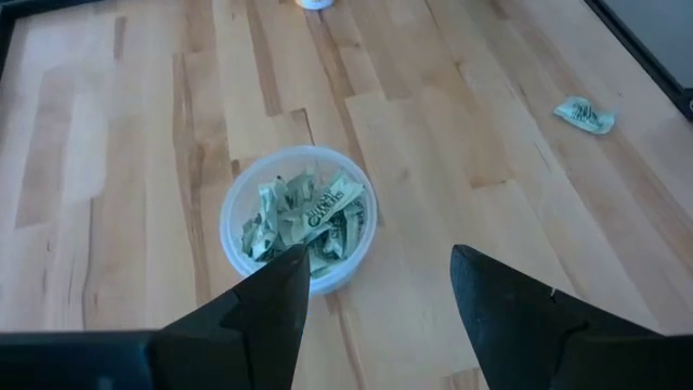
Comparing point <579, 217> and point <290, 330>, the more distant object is point <579, 217>.
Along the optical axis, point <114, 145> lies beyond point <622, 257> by 9cm.
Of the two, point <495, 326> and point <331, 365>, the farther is point <331, 365>.
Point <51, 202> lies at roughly 35cm from the camera.
